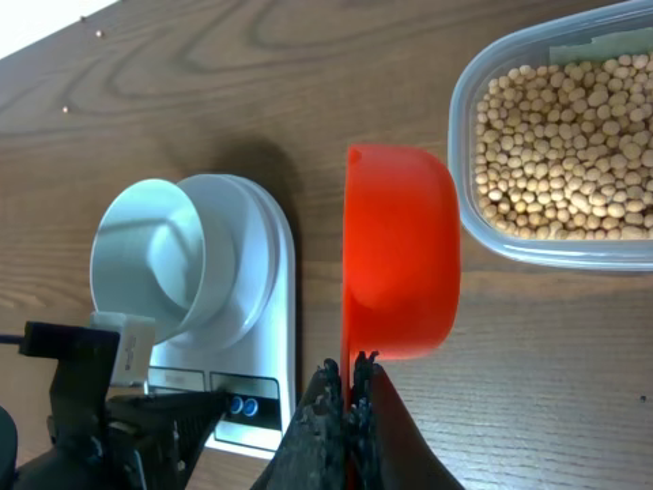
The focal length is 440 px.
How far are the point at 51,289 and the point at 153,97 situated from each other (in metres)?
0.25

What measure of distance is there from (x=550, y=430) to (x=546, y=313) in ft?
0.22

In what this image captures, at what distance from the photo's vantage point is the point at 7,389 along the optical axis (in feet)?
1.74

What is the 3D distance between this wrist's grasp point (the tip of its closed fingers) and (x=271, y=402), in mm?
249

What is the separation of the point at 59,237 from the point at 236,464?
33.7cm

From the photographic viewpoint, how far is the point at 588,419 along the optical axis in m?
0.24

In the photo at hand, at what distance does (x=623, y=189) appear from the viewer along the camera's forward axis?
7.97 inches

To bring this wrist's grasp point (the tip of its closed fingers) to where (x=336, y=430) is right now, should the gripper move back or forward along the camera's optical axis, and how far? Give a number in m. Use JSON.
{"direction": "back", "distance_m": 0.025}

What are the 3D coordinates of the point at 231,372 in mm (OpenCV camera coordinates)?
(-73, 99, 344)

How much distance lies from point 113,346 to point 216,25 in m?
0.32

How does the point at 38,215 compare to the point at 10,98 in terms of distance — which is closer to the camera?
the point at 38,215

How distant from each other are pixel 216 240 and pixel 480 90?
0.624 ft

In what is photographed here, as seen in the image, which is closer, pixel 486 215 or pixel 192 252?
pixel 486 215

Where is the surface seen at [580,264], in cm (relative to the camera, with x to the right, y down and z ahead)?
(11.6, 0.9, 19.8)

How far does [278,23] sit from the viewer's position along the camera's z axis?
38.8cm

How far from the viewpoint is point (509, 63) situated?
0.23 metres

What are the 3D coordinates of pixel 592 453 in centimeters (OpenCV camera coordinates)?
(14.9, 11.7, 24.3)

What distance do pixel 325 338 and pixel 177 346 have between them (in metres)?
0.12

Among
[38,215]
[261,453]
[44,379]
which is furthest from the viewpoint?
[38,215]

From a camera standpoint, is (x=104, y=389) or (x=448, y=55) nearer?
(x=104, y=389)

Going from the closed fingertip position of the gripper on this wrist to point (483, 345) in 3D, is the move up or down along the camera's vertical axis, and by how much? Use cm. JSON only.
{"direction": "down", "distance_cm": 2.9}

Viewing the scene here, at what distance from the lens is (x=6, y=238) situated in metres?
0.57

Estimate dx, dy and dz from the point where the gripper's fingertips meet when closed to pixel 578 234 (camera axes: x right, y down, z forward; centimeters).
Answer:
(12.2, -3.9, 11.7)

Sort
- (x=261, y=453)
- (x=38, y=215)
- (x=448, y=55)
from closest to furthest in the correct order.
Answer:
1. (x=448, y=55)
2. (x=261, y=453)
3. (x=38, y=215)

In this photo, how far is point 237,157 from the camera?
394 millimetres

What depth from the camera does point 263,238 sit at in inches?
12.74

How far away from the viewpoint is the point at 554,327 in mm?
259
